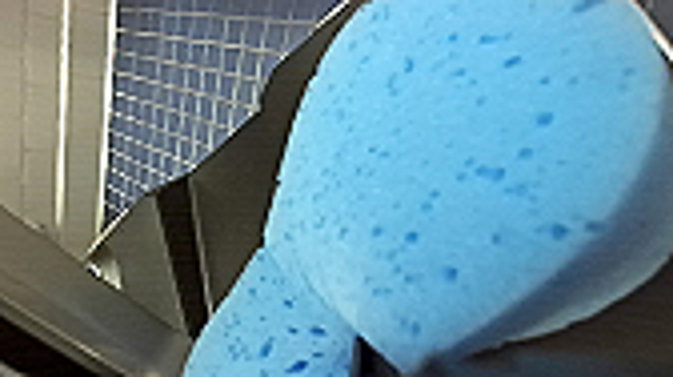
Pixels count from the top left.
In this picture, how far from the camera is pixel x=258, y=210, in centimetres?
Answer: ~34.1 centimetres
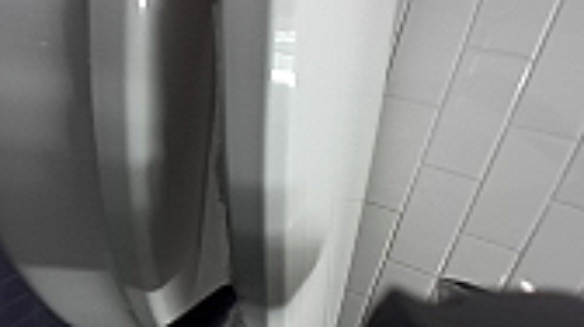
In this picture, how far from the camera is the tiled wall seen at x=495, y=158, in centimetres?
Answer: ~42.5 centimetres
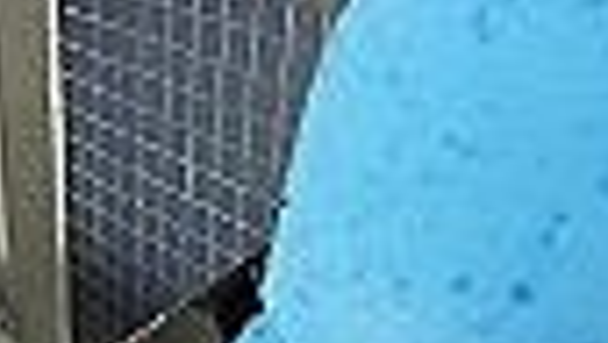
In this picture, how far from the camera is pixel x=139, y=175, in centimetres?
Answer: ~103.0 centimetres
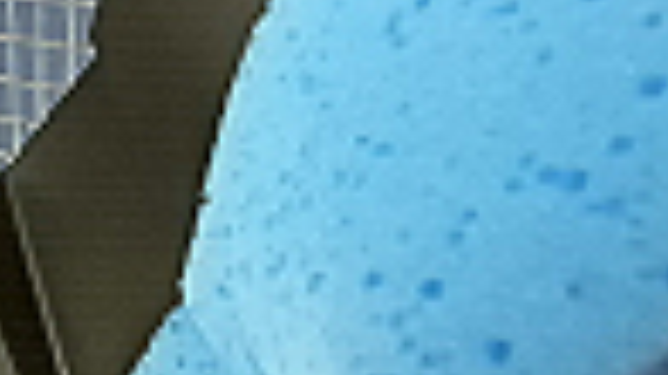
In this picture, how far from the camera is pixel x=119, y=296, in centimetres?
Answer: ~35.8 centimetres
